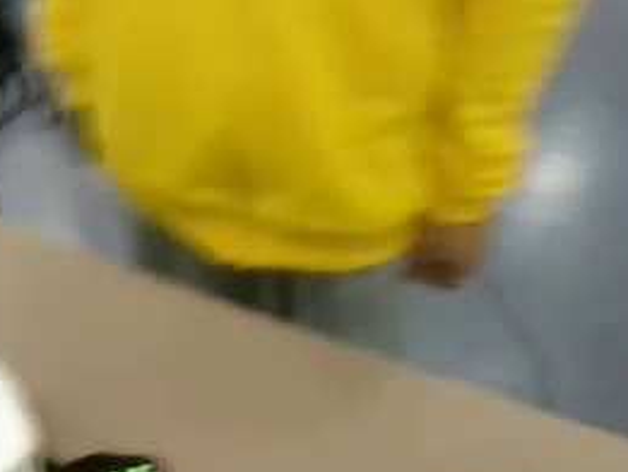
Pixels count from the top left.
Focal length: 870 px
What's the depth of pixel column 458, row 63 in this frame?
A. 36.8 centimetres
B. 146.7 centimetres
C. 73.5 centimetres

C.

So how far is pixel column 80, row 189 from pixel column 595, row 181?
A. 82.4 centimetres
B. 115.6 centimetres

B.

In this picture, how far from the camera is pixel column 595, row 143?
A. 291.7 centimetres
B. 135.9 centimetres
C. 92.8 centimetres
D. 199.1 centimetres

D.

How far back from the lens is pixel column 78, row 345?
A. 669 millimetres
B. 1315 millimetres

A.

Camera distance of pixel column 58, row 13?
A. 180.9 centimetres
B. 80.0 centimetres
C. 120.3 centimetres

B.

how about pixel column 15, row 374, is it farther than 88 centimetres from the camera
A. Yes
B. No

B.

